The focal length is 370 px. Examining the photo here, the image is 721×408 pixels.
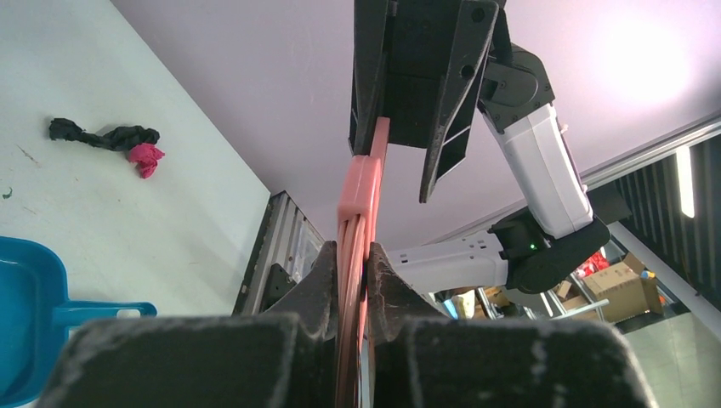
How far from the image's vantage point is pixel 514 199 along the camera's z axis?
808 millimetres

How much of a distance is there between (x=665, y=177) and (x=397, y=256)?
3.772 meters

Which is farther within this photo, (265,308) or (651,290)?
(651,290)

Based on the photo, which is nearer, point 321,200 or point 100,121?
point 100,121

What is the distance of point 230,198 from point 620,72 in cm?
74.1

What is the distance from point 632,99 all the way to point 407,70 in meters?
0.690

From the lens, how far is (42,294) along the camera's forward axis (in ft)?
0.905

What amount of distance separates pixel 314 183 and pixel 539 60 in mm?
531

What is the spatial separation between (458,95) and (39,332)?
1.105ft

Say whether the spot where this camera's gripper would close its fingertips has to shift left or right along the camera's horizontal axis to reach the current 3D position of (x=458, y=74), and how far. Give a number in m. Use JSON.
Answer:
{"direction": "right", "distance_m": 0.058}

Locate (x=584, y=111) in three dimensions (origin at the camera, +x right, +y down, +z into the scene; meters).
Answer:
(0.440, -0.185, 0.718)

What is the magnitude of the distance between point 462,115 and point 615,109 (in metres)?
0.658

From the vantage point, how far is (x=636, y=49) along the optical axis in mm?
658

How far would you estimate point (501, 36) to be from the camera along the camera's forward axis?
12.37 inches

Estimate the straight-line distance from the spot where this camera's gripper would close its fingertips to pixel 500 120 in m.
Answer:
0.255

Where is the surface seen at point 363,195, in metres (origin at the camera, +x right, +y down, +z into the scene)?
(0.000, -0.003, 0.112)

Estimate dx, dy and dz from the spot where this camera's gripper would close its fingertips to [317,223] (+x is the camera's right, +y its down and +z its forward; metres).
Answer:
(-0.100, 0.024, 0.679)

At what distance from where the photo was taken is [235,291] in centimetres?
49.3

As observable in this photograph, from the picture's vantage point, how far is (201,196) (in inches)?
20.46

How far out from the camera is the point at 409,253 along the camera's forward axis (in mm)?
480

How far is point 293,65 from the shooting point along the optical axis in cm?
64.3

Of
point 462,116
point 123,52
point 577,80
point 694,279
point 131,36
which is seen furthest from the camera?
point 694,279

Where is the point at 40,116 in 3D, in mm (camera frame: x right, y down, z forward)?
(-311, -85, 350)

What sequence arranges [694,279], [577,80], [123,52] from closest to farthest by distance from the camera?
1. [123,52]
2. [577,80]
3. [694,279]

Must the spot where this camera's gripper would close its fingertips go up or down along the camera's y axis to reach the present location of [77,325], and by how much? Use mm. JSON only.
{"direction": "down", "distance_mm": 74}

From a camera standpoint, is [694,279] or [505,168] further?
[694,279]

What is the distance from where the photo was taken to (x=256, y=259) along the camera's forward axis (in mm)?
578
